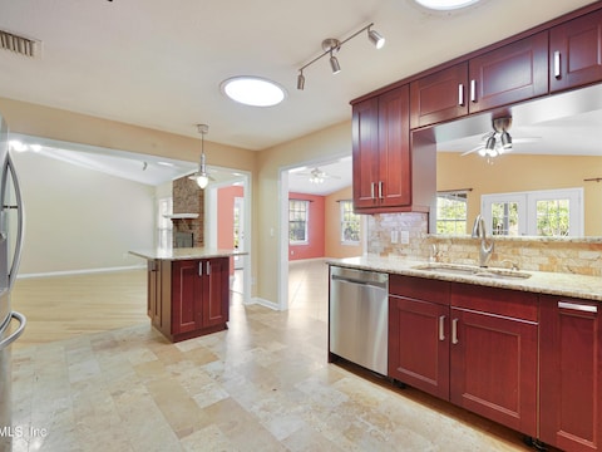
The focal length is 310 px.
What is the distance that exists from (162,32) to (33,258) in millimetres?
8004

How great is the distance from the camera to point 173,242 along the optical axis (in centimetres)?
803

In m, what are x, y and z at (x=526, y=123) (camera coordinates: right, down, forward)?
(1.59, -0.72, 2.03)

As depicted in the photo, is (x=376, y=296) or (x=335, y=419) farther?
(x=376, y=296)

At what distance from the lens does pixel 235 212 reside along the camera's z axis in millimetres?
8655

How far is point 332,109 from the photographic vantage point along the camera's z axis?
10.2ft

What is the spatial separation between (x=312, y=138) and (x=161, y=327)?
2752 millimetres

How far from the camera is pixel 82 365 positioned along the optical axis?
2.78 m

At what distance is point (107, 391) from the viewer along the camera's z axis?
235cm

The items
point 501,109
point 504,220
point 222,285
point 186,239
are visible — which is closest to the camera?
point 501,109

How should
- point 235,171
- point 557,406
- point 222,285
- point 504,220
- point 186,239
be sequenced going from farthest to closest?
1. point 186,239
2. point 235,171
3. point 222,285
4. point 504,220
5. point 557,406

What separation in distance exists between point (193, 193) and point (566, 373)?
7.51m

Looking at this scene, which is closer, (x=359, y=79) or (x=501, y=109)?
(x=501, y=109)

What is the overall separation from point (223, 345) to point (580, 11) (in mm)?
3604

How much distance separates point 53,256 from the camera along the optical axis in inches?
313

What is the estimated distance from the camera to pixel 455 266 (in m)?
2.26

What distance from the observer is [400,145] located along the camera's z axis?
2406mm

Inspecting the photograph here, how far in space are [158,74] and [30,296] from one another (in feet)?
16.9

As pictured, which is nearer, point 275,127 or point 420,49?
point 420,49

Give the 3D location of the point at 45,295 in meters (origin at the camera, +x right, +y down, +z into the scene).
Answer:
(-4.28, 1.18, 5.71)

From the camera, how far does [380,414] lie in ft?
6.21

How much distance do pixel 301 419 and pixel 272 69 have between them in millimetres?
2418

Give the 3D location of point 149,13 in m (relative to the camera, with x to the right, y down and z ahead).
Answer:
(-0.82, -1.17, 1.80)
